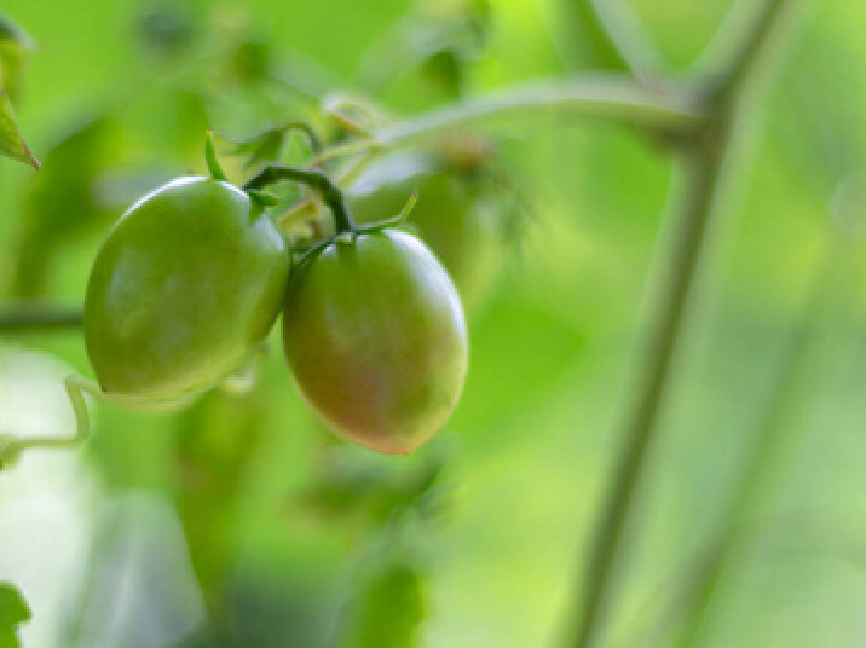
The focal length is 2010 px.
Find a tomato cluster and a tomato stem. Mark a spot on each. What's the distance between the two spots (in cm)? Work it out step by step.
Tomato cluster: pixel (240, 288), depth ≈ 36.0 cm
Tomato stem: pixel (310, 182), depth ≈ 38.8 cm
Difference across the image ≈ 2.4 cm
Depth difference = 38.8 − 36.0 = 2.8 cm
Distance = √(difference across the image² + depth difference²) = √(2.4² + 2.8²) = 3.7 cm
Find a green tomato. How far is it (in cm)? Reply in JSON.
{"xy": [376, 339], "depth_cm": 36.6}
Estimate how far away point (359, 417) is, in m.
0.37
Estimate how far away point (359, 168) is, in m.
0.45
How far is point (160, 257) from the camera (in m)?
0.36
